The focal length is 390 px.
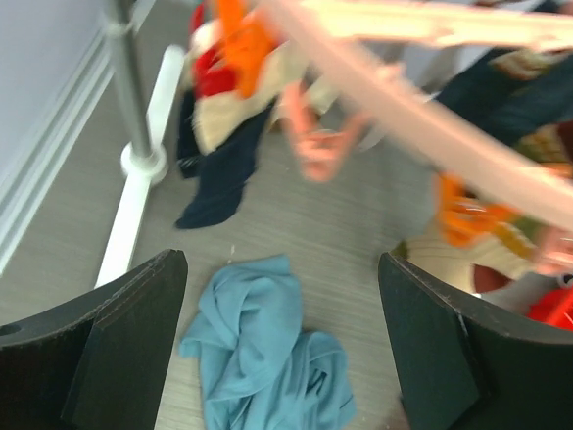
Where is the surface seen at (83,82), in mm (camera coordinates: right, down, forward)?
(-285, -186, 539)

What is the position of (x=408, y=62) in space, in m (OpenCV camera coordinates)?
(0.205, -0.255, 0.636)

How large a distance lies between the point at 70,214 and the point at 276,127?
0.31m

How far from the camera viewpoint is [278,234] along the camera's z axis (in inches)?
21.20

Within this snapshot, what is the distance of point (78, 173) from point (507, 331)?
532mm

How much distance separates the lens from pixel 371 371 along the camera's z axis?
0.51m

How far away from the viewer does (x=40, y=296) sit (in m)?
0.44

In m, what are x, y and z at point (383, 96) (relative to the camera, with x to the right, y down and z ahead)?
(0.034, -0.042, 0.135)

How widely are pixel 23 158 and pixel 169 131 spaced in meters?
0.19

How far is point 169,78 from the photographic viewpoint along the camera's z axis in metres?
0.56

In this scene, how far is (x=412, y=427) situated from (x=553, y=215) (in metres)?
0.09

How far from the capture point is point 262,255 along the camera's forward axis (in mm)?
523

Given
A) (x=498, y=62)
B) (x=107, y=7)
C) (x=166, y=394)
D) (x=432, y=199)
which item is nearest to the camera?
(x=107, y=7)

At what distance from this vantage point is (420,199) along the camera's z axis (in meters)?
0.62

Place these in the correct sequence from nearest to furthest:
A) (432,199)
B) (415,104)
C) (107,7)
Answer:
(415,104), (107,7), (432,199)

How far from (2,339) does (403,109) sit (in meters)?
0.13

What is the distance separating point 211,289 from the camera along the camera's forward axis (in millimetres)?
459

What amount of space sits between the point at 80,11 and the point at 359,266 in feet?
1.74

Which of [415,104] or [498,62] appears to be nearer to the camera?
[415,104]

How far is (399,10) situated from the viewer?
15.2 centimetres

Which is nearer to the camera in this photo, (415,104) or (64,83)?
(415,104)

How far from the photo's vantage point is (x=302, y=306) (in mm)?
513

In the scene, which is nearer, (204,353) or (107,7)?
(107,7)
